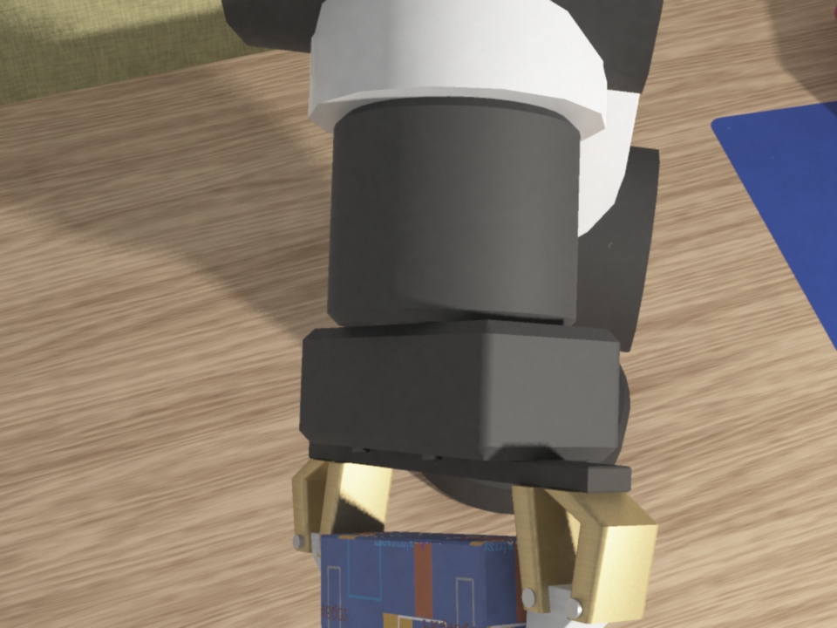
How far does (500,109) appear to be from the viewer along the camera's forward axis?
0.31 metres

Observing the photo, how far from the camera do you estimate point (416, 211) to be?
30.5 cm

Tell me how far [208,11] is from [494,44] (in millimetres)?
960

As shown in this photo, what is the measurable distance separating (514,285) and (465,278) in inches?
0.51

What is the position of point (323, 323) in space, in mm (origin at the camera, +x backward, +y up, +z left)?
(-819, -6, 63)

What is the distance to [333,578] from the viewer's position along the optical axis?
0.35 metres

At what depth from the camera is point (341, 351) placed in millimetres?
339

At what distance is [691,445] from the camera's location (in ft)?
2.49

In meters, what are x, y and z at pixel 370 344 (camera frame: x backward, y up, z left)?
(-0.326, -0.008, 0.013)

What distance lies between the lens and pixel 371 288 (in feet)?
1.02

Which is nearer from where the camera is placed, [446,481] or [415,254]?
[415,254]

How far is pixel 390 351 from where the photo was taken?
318 millimetres

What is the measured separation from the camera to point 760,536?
28.23 inches

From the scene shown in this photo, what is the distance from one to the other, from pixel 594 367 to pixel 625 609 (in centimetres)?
6.0

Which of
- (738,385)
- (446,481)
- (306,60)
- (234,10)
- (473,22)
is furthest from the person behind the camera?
(306,60)

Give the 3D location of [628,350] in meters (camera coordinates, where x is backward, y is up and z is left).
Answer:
(-0.622, -0.018, -0.106)

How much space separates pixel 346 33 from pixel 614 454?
1.515 ft

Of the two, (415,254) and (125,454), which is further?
(125,454)

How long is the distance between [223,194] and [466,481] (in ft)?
1.03

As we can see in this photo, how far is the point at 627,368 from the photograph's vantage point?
79.7 centimetres

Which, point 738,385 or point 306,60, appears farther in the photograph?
point 306,60

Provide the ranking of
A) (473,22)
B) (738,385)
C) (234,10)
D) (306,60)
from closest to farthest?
(473,22), (234,10), (738,385), (306,60)

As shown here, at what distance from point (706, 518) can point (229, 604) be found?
0.921ft
